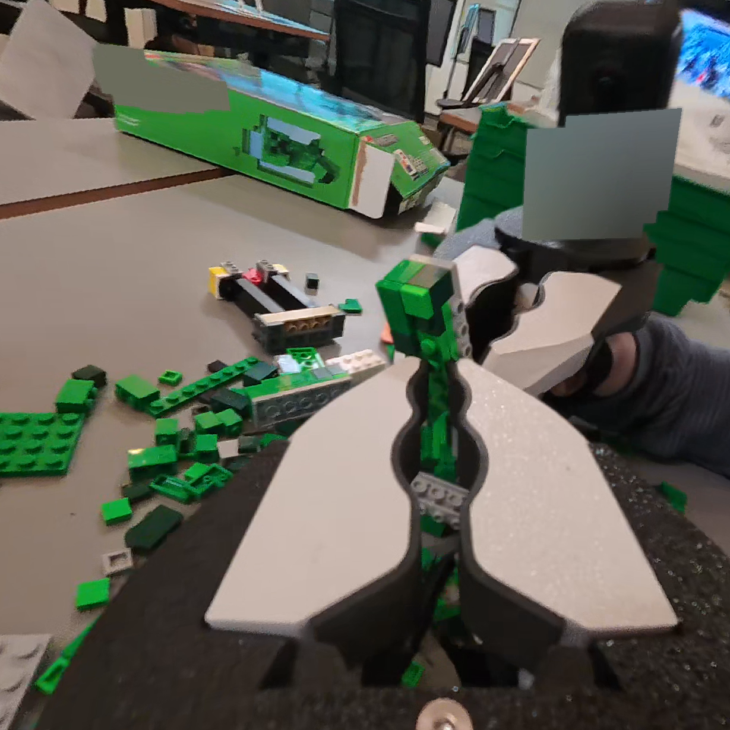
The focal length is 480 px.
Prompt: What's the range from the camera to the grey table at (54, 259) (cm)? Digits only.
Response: 32.8

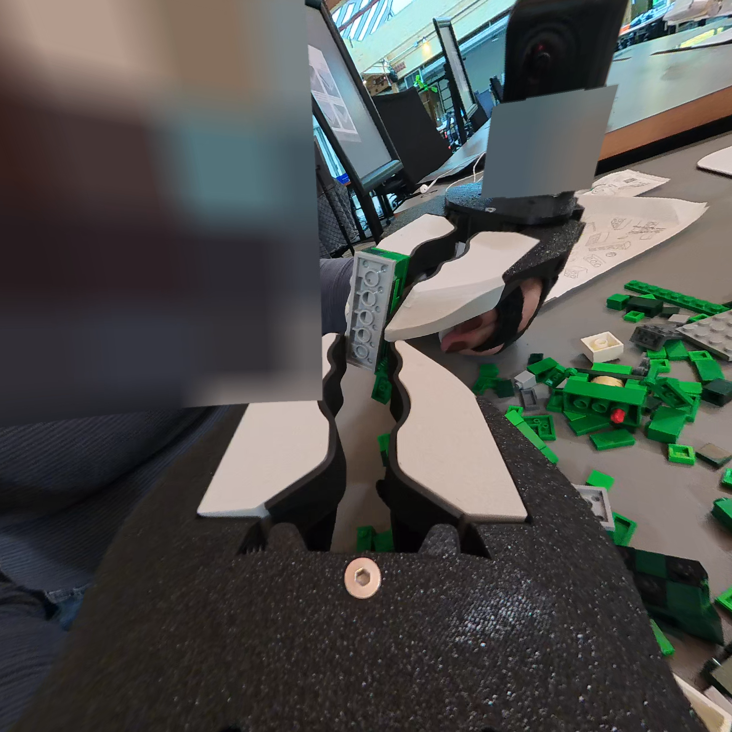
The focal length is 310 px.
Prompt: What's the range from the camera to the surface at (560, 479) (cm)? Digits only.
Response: 7.0

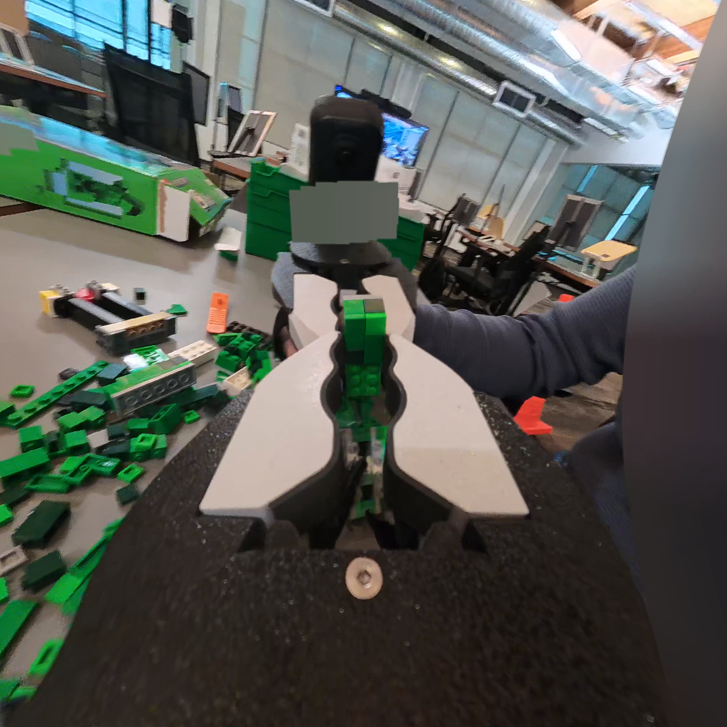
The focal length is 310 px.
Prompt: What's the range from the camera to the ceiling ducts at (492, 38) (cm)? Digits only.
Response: 401.6

